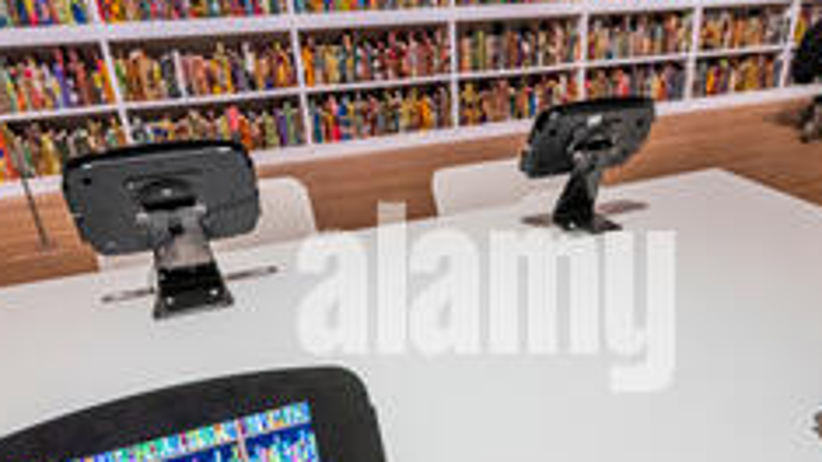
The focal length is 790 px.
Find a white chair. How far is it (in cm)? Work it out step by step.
Position in the image: (267, 229)
Endpoints: (99, 267), (309, 204)
Apparent size = √((309 - 99)² + (267 - 204)²) = 219 px
Physical size ≈ 36.4 cm
Depth = focal length × physical size / apparent size = 790 × 36.4 / 219 = 131.3 cm
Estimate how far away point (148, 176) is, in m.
0.971
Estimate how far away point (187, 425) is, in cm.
50.9
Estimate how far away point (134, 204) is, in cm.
97.9
